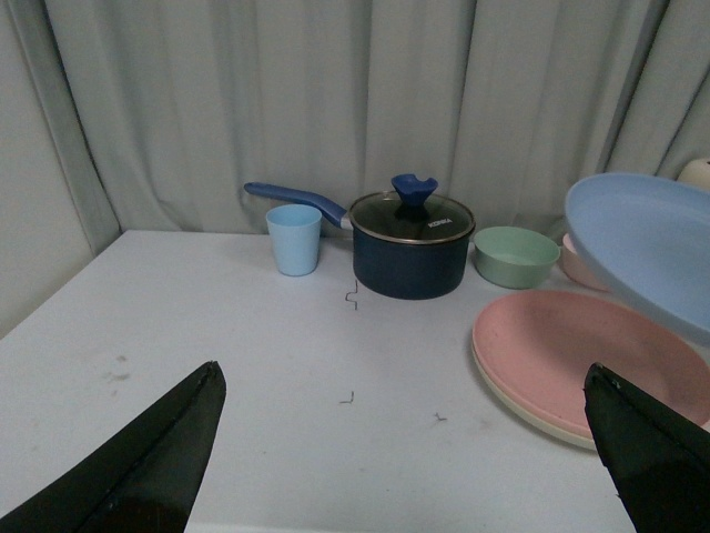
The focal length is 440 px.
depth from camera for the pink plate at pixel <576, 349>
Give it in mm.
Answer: Roughly 494mm.
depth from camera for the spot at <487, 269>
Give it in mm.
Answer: Roughly 623mm.
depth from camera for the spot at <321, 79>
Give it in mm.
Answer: Roughly 580mm.
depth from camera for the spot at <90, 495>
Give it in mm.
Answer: Roughly 63mm.
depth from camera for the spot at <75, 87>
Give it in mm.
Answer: Roughly 593mm.
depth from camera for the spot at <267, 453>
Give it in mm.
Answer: Roughly 380mm.
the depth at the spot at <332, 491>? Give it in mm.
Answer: Around 351mm.
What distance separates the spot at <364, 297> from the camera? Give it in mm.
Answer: Roughly 594mm from the viewpoint.
